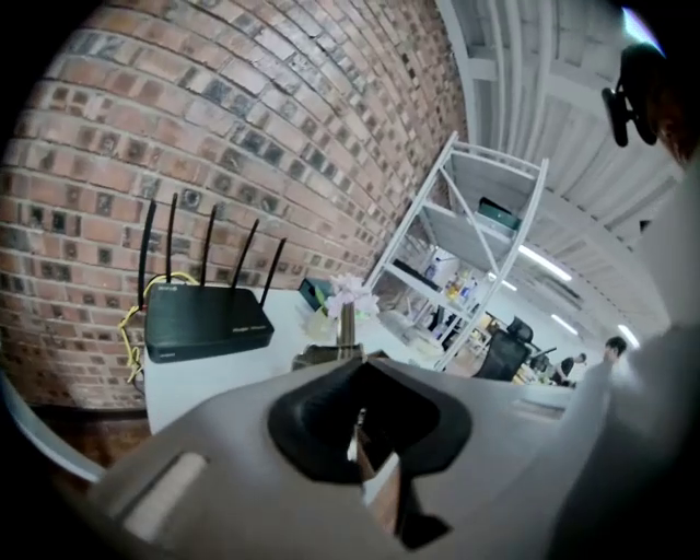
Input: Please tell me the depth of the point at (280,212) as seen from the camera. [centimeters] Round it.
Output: From where the picture was taken, the point at (280,212) is about 44 centimeters away.
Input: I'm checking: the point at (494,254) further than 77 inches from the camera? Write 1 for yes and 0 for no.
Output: 0
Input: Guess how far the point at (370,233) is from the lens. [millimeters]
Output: Measured from the camera, the point at (370,233) is 773 millimeters away.
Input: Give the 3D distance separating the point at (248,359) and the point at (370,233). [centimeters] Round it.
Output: The direct distance between the point at (248,359) and the point at (370,233) works out to 69 centimeters.
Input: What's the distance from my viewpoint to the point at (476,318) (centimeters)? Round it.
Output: The distance from the camera to the point at (476,318) is 62 centimeters.
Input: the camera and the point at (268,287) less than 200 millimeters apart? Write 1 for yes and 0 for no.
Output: 0
